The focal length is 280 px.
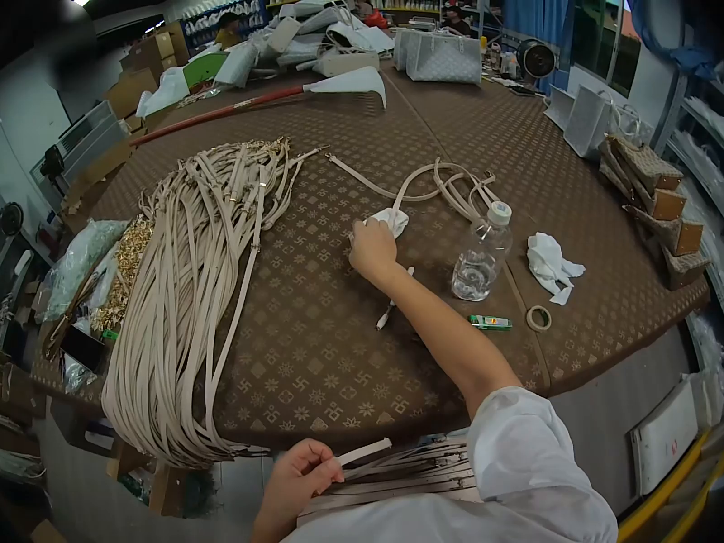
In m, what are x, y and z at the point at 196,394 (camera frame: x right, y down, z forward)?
(-0.277, 0.206, 0.373)

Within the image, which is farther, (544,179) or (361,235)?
(544,179)

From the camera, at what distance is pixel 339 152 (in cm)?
71.9

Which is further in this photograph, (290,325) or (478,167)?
(478,167)

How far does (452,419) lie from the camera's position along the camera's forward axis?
34.1cm

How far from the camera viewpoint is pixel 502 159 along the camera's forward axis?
70.1 cm

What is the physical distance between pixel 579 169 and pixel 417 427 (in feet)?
3.130

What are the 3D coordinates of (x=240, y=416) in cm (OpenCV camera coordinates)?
(-18.5, 22.2, 35.4)

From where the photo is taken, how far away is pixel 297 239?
55.0 cm

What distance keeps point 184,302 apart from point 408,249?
0.436m

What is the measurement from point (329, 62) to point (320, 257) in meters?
1.160

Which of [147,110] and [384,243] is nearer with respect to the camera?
[384,243]

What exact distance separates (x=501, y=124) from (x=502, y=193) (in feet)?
1.541

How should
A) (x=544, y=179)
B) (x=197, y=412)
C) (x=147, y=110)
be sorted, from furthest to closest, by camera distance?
1. (x=147, y=110)
2. (x=544, y=179)
3. (x=197, y=412)

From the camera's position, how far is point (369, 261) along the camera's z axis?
1.307ft

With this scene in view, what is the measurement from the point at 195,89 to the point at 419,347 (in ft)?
6.742

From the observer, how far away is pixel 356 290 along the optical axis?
0.474 meters

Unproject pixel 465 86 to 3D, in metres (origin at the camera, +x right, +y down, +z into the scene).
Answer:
(0.541, -0.956, 1.131)

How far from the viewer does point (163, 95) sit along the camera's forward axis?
1.347 meters

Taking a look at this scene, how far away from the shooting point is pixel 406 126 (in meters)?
0.802

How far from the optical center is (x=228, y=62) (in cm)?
113.2

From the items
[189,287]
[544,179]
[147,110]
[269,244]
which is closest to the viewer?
[189,287]

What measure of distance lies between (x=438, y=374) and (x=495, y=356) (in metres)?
0.125
